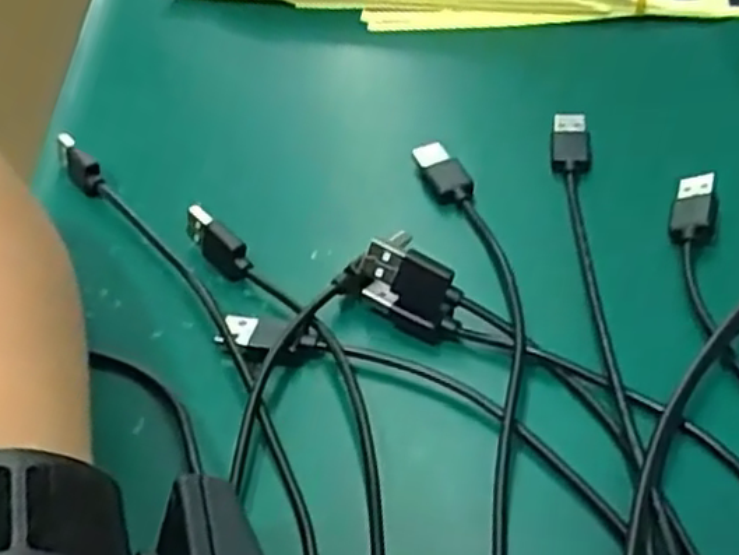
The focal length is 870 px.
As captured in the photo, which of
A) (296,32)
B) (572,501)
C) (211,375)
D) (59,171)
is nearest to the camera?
(572,501)

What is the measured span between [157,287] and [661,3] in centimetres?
25.6

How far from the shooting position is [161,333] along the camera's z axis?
287mm

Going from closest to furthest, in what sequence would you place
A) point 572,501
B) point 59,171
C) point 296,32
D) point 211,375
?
1. point 572,501
2. point 211,375
3. point 59,171
4. point 296,32

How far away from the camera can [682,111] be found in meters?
0.363

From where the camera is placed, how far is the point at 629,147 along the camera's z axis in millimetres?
364

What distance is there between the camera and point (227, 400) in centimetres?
27.4

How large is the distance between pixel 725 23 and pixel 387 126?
0.517 feet

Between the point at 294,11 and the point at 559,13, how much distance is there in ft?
0.422

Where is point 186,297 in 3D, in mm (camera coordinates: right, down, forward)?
(-64, 7, 303)

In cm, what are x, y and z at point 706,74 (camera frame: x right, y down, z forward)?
(14.2, -8.5, 36.7)

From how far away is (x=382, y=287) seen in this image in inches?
10.83

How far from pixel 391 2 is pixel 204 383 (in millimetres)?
219

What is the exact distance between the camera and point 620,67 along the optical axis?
1.252 feet

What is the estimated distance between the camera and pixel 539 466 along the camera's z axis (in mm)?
244

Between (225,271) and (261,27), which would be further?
(261,27)

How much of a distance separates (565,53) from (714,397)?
19.4cm

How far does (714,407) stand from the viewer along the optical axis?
258 mm

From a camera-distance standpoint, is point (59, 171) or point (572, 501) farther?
point (59, 171)

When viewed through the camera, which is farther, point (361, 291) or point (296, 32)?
point (296, 32)

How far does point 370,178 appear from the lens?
0.439m

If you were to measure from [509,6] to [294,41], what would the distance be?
0.337 ft

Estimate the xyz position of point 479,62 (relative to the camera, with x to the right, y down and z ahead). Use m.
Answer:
(0.051, -0.099, 0.400)
